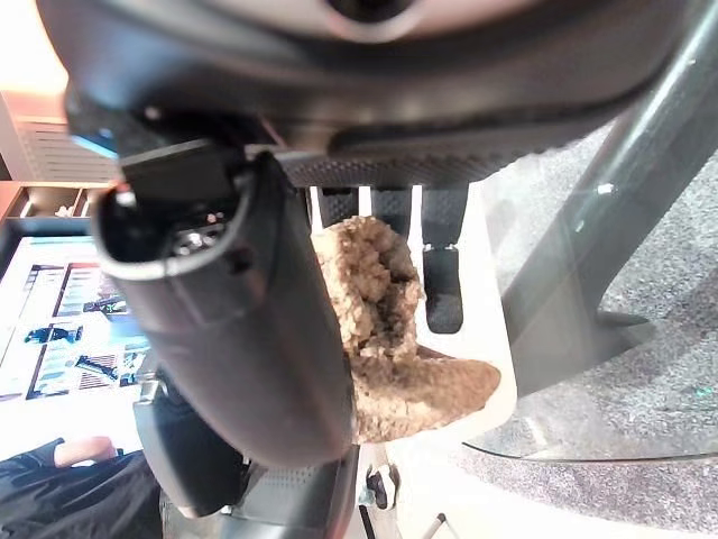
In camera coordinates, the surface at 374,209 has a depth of 136 millimeters.
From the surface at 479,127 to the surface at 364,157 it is 20 millimeters.
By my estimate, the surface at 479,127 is 54 millimeters from the camera.
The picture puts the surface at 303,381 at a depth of 73 millimeters.
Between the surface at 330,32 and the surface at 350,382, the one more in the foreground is the surface at 330,32.
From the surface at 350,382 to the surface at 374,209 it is 72 millimeters.
